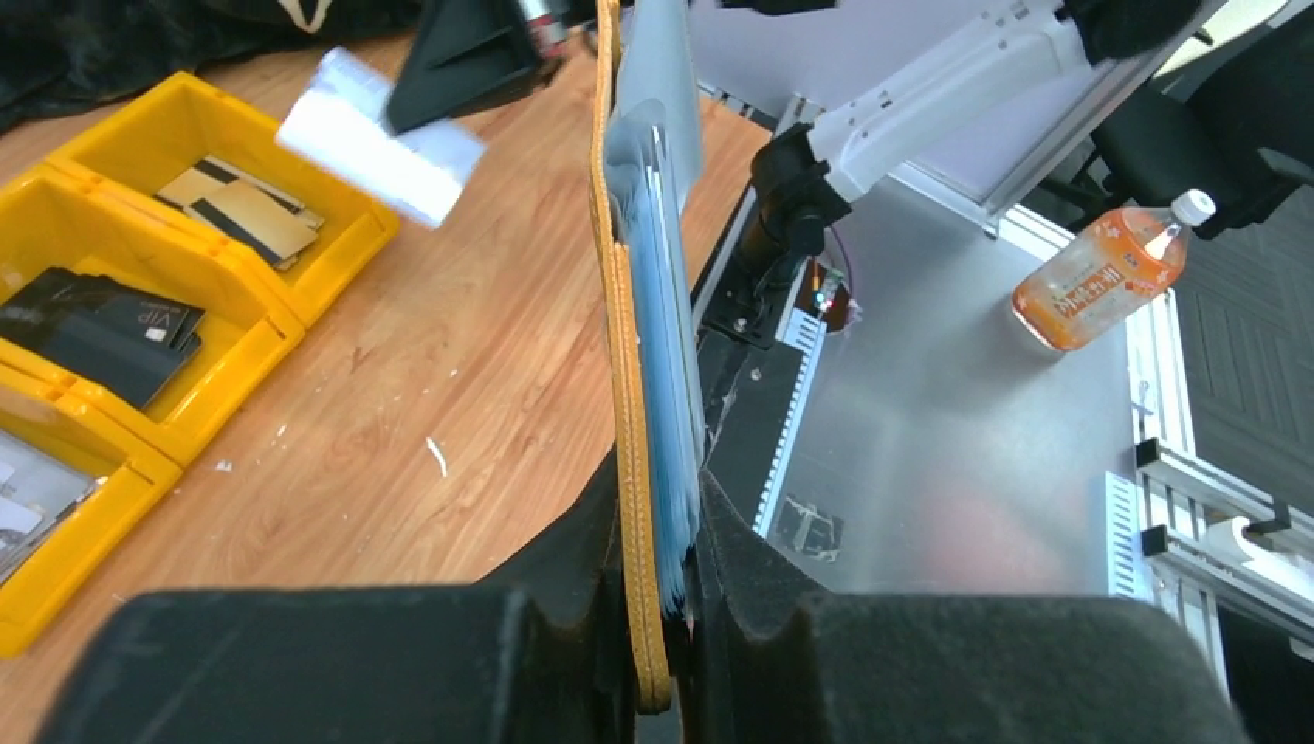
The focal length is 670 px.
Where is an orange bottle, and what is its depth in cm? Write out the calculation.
Location: (1119, 262)
Endpoints: (1089, 225), (1147, 302)
Size in pixels = √((1147 − 1089)² + (302 − 225)²) = 96 px
Physical size ≈ 9.6 cm
Distance = focal length × physical size / size in pixels = 670 × 9.6 / 96 = 67.0 cm
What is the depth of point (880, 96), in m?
0.522
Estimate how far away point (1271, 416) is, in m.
2.294
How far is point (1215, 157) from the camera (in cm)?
205.5
